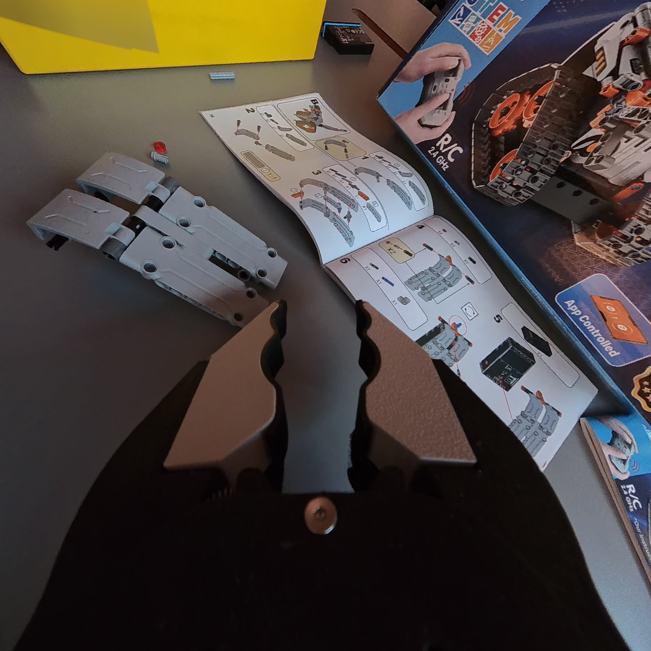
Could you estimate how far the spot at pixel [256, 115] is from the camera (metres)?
0.244 m
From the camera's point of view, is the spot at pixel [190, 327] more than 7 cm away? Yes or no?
yes
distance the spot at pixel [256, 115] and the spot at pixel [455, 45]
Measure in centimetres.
16.5 cm
